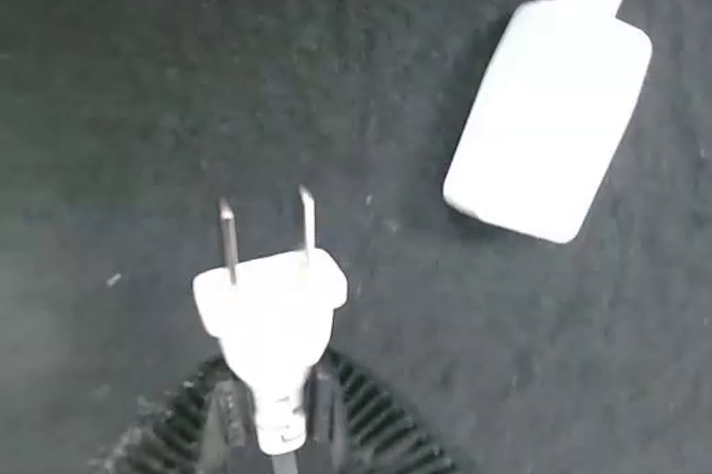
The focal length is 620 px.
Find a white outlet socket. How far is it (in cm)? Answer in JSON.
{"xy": [549, 114], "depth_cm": 13.6}
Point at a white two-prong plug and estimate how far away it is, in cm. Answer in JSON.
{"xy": [270, 308], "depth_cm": 11.2}
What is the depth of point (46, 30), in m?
0.119
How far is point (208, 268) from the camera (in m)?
0.147
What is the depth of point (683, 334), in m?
0.204
